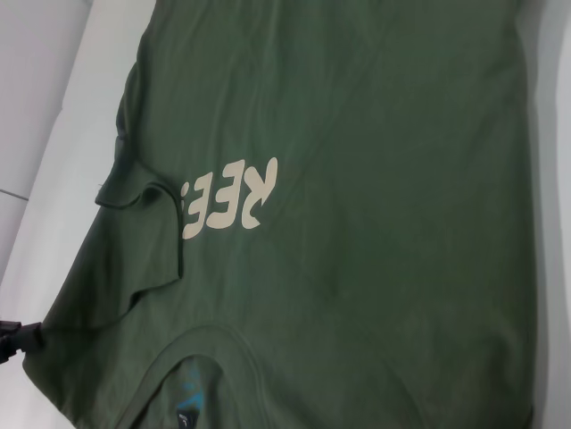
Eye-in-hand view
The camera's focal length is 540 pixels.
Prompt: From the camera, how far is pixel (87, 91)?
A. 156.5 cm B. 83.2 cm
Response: B

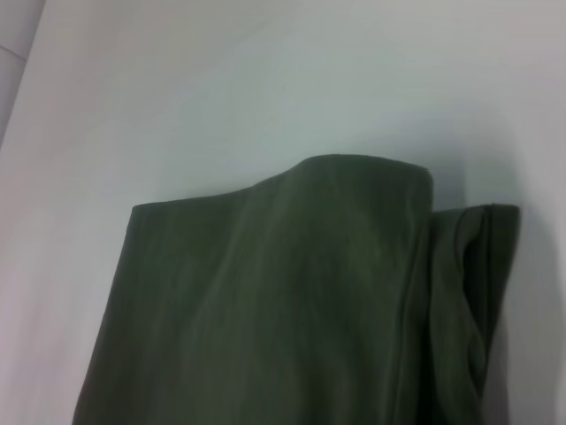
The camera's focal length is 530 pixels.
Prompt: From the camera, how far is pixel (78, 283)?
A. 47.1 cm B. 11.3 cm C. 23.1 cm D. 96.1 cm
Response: A

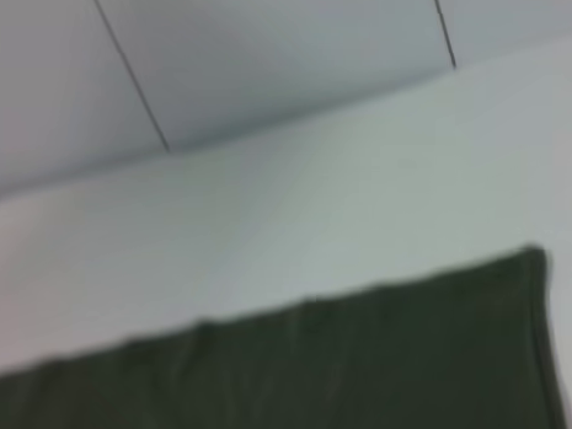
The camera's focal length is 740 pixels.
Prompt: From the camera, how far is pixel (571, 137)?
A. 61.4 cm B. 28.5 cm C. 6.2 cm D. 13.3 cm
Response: A

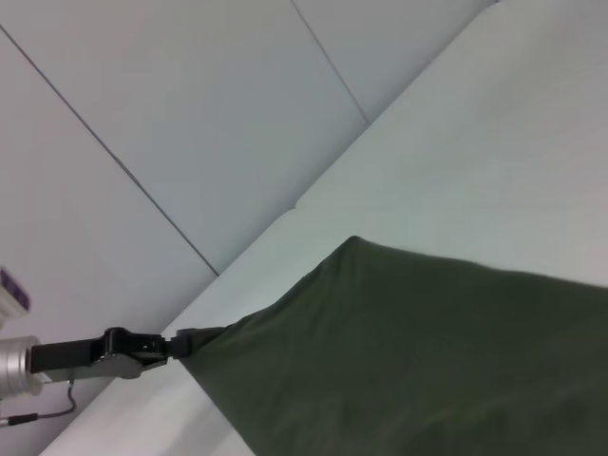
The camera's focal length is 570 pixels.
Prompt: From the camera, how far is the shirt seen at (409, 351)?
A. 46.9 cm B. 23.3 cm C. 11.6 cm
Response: A

